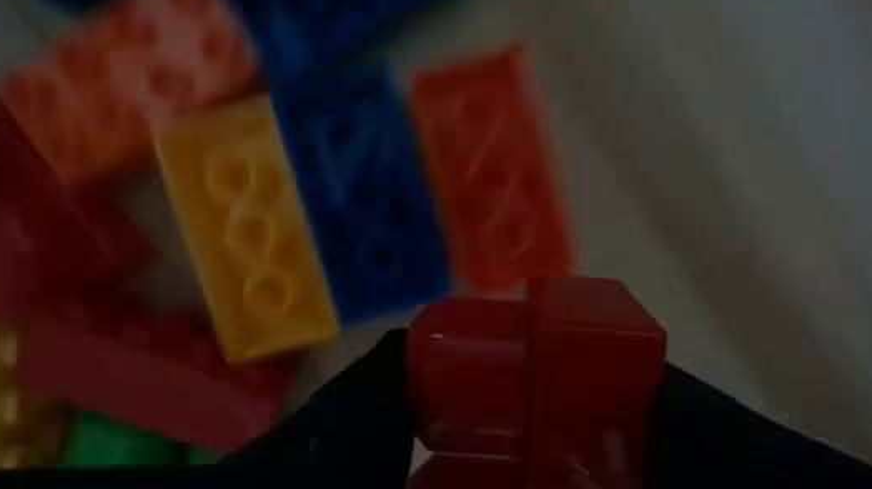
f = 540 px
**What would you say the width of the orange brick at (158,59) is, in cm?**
3.3cm

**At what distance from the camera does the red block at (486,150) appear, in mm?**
145mm

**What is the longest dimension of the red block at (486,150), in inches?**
2.4in

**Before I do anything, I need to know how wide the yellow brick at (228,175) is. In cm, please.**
3.0cm

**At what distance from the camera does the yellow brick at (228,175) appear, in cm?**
13.9cm

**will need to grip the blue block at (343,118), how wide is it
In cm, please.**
3.2cm

